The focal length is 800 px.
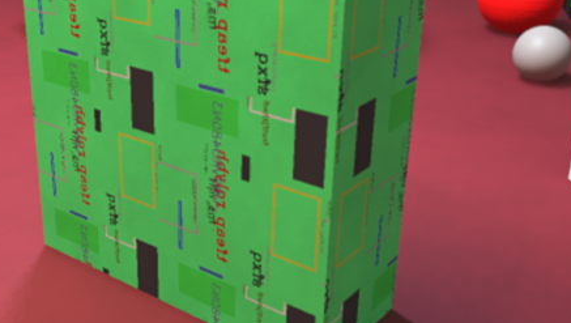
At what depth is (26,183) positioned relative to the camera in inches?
17.71

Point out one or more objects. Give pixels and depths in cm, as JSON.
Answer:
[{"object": "ball", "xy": [542, 54], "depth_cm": 62.9}]

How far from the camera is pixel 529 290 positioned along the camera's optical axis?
375 mm

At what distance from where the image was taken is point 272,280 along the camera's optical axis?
307mm

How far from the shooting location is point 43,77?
1.139ft

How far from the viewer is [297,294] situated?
0.992 feet

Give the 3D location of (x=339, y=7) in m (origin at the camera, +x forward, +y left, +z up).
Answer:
(0.253, -0.017, 0.048)

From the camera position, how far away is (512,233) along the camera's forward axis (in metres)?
0.42

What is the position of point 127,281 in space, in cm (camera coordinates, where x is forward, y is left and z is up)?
(35.9, 7.2, -5.5)

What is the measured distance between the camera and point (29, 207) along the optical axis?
16.68 inches

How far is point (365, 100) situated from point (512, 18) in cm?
52.2

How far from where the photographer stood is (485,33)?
0.79 meters
